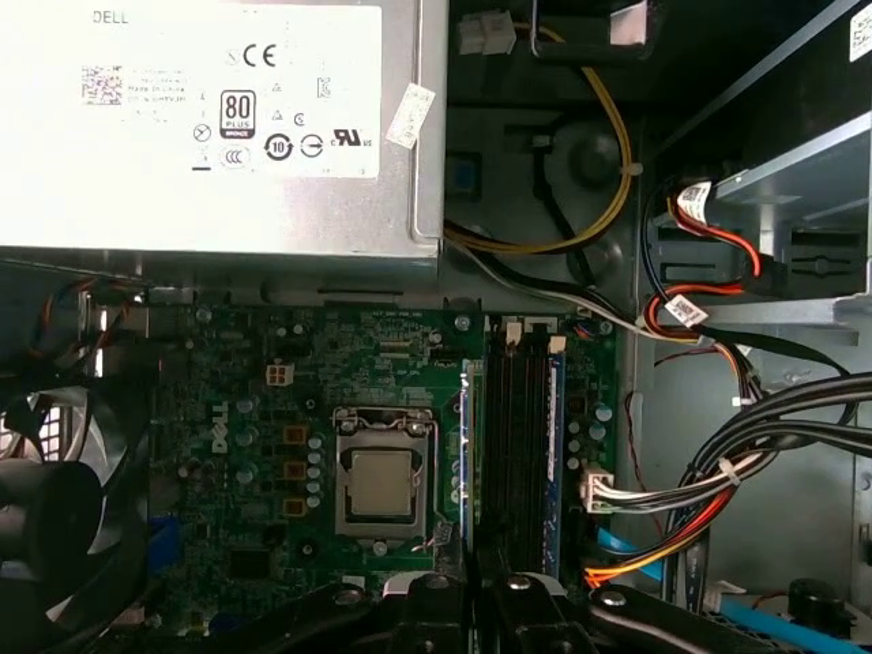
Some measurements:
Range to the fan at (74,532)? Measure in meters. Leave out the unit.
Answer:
0.180
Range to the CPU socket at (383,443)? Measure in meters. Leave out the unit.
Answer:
0.270
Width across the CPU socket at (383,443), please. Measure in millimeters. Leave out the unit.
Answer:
46
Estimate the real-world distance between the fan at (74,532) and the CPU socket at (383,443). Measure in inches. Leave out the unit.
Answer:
5.2
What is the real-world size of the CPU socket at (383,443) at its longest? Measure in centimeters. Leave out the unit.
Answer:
6.6
